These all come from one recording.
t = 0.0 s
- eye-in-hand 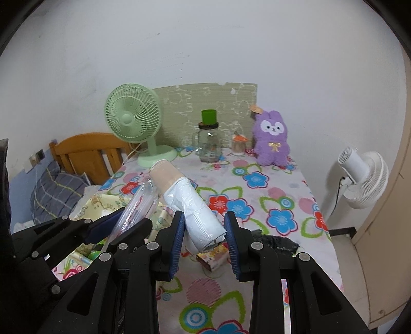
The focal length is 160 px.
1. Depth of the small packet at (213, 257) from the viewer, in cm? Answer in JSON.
{"result_cm": 25}
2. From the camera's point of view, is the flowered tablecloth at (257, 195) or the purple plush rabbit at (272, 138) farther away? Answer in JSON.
{"result": "purple plush rabbit"}
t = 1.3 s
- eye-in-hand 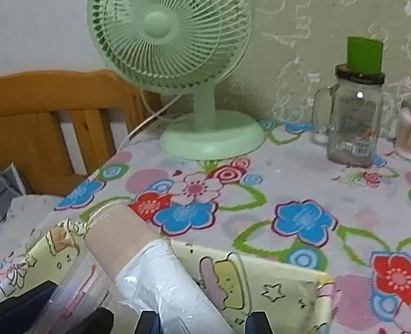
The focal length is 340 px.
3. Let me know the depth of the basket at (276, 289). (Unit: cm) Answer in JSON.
{"result_cm": 18}
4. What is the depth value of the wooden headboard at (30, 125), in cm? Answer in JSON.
{"result_cm": 82}
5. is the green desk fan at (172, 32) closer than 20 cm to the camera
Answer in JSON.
{"result": false}
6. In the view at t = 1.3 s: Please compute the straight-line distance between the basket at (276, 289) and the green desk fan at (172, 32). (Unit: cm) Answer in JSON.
{"result_cm": 32}
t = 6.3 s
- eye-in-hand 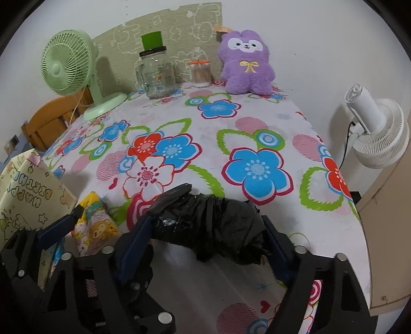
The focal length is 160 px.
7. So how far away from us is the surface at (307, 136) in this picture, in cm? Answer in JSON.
{"result_cm": 21}
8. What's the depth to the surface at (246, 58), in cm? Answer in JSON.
{"result_cm": 29}
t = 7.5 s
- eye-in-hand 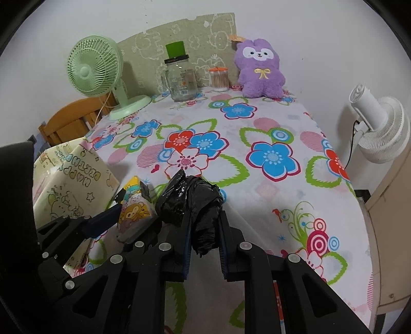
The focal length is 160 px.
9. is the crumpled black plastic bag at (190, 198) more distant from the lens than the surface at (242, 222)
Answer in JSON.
{"result": false}
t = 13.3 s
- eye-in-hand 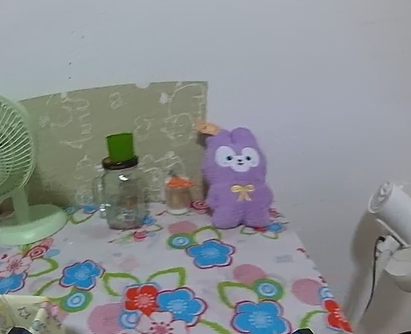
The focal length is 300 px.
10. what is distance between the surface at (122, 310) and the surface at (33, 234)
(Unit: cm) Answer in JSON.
{"result_cm": 31}
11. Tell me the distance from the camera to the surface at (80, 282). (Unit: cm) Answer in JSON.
{"result_cm": 41}
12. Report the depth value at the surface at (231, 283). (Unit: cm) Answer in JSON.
{"result_cm": 42}
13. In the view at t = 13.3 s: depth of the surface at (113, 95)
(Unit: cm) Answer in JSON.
{"result_cm": 65}
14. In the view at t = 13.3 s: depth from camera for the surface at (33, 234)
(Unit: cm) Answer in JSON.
{"result_cm": 54}
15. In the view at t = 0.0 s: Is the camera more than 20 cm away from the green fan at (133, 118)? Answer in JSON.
{"result": true}
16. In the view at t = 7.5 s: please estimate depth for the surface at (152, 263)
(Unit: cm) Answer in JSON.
{"result_cm": 6}
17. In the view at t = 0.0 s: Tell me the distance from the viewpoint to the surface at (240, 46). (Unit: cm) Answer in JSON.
{"result_cm": 44}
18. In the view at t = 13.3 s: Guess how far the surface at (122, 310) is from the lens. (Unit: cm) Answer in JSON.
{"result_cm": 36}
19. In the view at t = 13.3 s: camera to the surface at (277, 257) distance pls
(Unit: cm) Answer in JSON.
{"result_cm": 49}
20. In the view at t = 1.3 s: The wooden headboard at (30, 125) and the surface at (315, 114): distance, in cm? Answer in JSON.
{"result_cm": 70}
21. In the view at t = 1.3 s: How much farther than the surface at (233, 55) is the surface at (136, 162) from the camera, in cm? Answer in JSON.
{"result_cm": 11}
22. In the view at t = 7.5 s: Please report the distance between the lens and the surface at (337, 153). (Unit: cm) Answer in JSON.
{"result_cm": 59}
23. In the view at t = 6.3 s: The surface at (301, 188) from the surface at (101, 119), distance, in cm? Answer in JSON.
{"result_cm": 47}
